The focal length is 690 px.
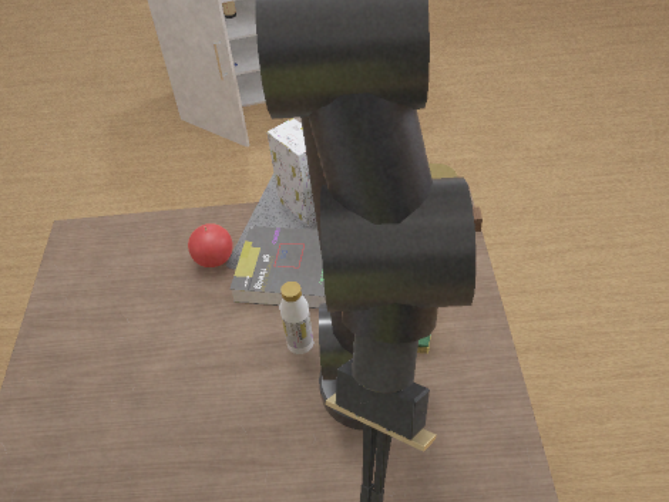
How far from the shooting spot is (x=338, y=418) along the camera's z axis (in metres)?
1.00

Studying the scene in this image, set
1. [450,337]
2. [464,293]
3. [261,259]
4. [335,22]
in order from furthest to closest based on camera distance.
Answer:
[261,259]
[450,337]
[464,293]
[335,22]

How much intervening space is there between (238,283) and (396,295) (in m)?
0.66

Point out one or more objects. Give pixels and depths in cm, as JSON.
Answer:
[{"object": "box", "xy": [292, 169], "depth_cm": 122.8}, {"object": "bottle", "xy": [295, 319], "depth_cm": 103.6}]

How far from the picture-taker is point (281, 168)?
126.4 cm

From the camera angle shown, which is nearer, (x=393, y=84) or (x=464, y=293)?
(x=393, y=84)

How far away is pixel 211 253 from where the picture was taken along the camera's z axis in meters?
1.20

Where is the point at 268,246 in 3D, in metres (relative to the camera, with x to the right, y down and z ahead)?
(-0.118, -0.007, 1.222)

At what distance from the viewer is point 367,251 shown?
1.726 ft

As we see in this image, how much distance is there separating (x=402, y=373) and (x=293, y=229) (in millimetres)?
679

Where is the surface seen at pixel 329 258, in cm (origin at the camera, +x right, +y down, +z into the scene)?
(-0.4, 0.6, 52.8)

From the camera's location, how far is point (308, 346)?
109.6 cm

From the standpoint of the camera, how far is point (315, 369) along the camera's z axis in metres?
1.08

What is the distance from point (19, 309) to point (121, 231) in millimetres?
1180

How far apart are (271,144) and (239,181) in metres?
1.44

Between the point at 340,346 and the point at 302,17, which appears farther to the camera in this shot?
the point at 340,346

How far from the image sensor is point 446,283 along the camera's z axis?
21.02 inches

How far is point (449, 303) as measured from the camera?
0.56m
